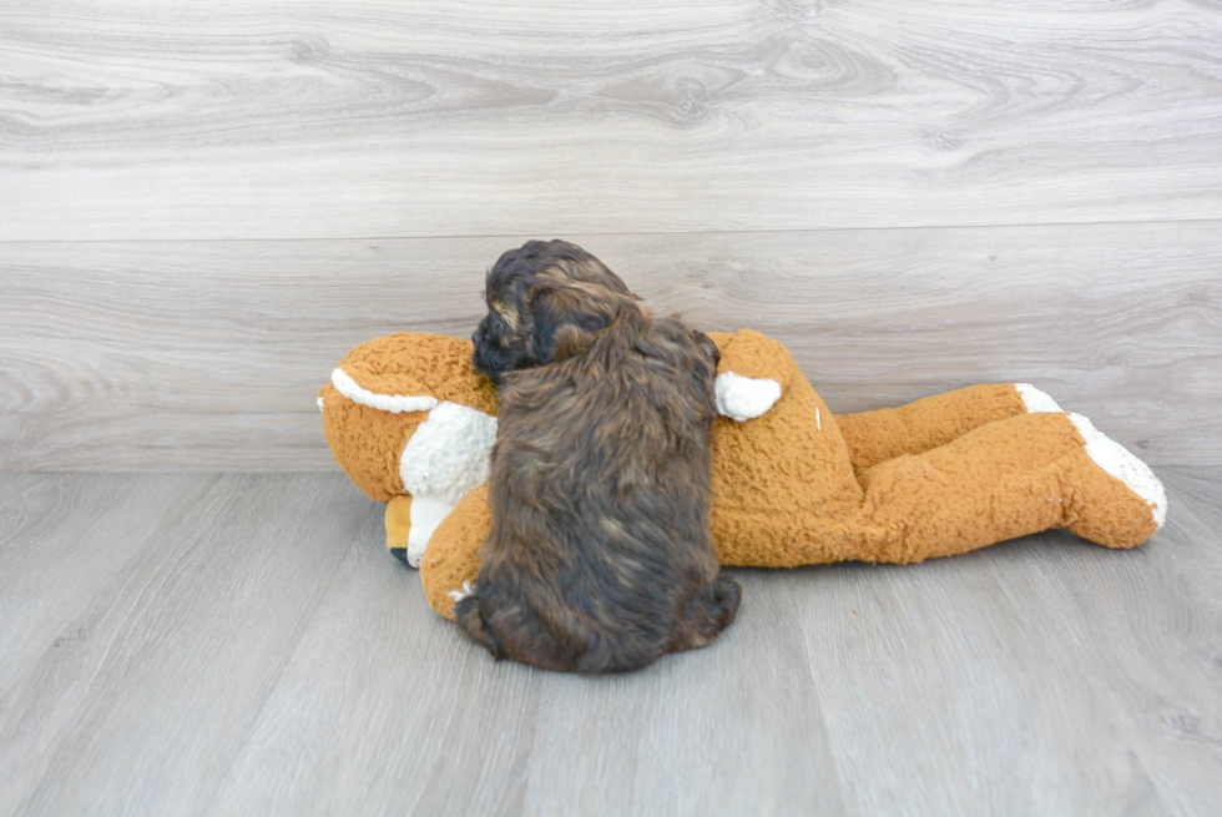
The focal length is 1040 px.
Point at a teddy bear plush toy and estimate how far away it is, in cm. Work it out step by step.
Position in the image: (755, 467)
Opposite edges: (331, 442), (1160, 485)
Span in the image = √((1160 − 331)² + (485 − 442)²) = 830 px
Real span ≈ 58.7 cm
Distance = focal length × real span ÷ span in the image = 1040 × 58.7 ÷ 830 = 73.6 cm
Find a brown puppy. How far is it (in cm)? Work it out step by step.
Position in the image: (592, 474)
Opposite edges: (574, 246), (611, 669)
Span in the image = √((611 − 574)² + (669 − 246)²) = 425 px
Real span ≈ 26.1 cm
Distance = focal length × real span ÷ span in the image = 1040 × 26.1 ÷ 425 = 63.9 cm
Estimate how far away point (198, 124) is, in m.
0.837
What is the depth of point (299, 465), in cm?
94.5
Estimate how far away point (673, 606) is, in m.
0.634
